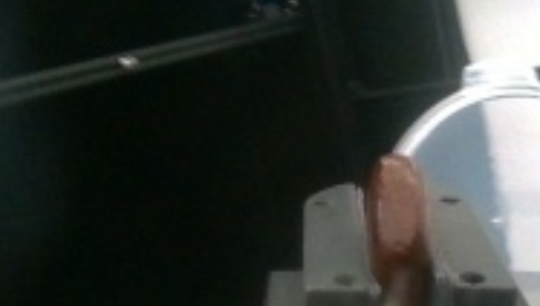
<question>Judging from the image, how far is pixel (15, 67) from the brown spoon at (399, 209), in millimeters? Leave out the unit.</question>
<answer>1208</answer>
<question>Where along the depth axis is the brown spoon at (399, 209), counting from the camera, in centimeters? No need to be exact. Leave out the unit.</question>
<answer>9</answer>
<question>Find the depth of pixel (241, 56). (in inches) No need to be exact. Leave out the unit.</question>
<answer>59</answer>
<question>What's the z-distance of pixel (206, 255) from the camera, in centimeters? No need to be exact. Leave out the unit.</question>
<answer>144</answer>
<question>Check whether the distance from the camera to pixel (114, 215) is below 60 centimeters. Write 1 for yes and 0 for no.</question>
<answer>0</answer>
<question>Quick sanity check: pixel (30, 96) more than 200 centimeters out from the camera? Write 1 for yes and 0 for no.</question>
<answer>0</answer>
